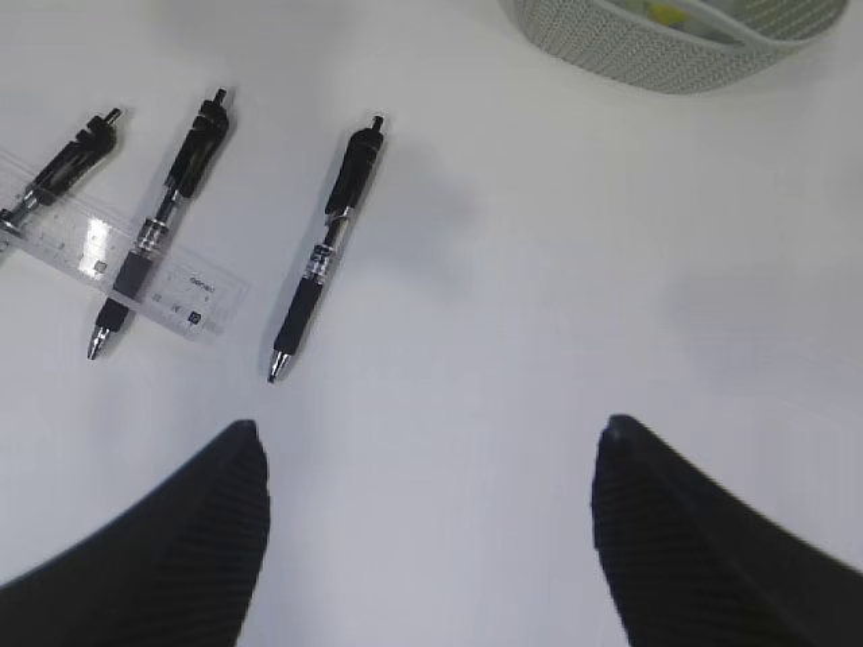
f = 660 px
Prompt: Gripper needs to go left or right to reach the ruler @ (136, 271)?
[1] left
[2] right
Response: [1]

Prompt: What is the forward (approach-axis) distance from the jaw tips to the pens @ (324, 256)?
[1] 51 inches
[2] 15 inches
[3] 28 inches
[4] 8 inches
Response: [4]

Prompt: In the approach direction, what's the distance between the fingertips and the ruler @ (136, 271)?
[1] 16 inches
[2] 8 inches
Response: [2]

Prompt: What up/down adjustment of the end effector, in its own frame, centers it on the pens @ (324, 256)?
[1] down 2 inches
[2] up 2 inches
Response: [1]

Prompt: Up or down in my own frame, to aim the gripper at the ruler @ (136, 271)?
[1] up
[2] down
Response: [2]

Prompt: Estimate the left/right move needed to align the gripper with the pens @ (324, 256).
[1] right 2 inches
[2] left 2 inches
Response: [2]

